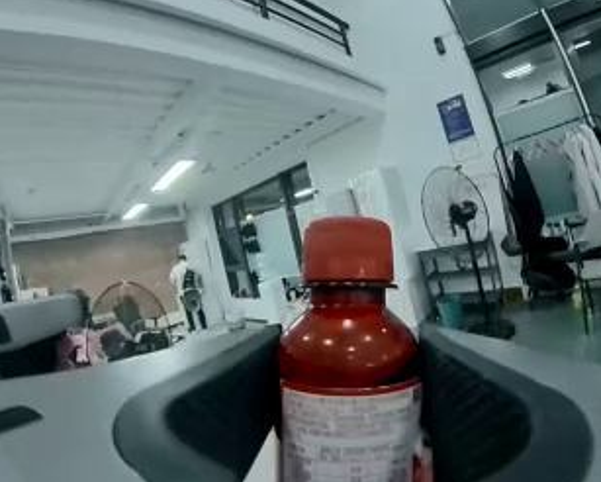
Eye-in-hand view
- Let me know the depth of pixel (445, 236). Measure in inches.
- It's 100.1 inches away.
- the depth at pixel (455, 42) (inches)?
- I'd estimate 100.0 inches.
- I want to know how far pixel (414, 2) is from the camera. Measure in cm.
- It's about 273.2 centimetres away.
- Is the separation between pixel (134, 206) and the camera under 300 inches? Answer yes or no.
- Yes.
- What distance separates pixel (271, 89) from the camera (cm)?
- It's about 228.7 centimetres away.
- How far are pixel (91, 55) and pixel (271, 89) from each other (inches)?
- Looks like 53.7 inches.
